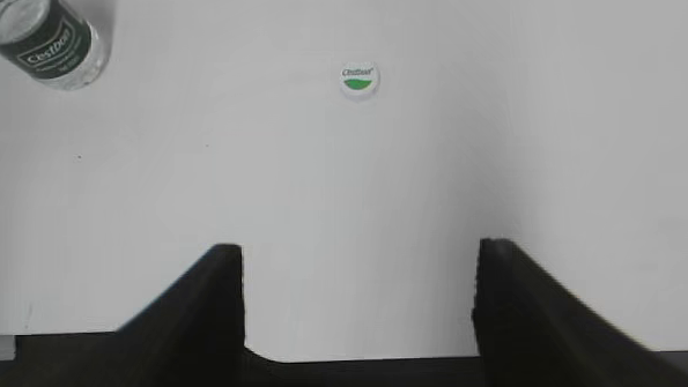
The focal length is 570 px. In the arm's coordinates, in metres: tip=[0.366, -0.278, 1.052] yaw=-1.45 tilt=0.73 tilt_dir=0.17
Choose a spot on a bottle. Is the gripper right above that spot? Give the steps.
Bottle: at (42, 36)
Spot straight below the gripper: (374, 323)
Gap right in the image: about -0.232 m
Gap up in the image: about 0.200 m
Image right, in the arm's axes = (cos(yaw), sin(yaw)) = (cos(-1.45), sin(-1.45)) = (0.121, -0.993)
Image up, in the arm's axes = (-sin(yaw), cos(yaw)) = (0.993, 0.121)
Move = gap right * image right + gap up * image up = -0.232 * (0.121, -0.993) + 0.200 * (0.993, 0.121) = (0.171, 0.255) m
New position = tip + move = (0.366, -0.278) + (0.171, 0.255) = (0.537, -0.023) m
Length of the move = sqrt(0.171^2 + 0.255^2) = 0.307 m
Lined up (within 0.02 m)? 0.307 >= 0.02, so no
